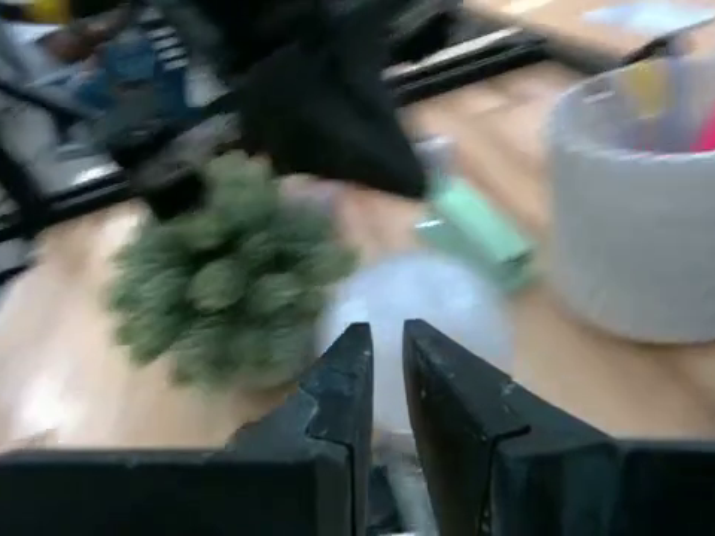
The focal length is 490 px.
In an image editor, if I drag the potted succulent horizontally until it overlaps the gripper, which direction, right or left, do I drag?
right

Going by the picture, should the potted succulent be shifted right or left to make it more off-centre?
left

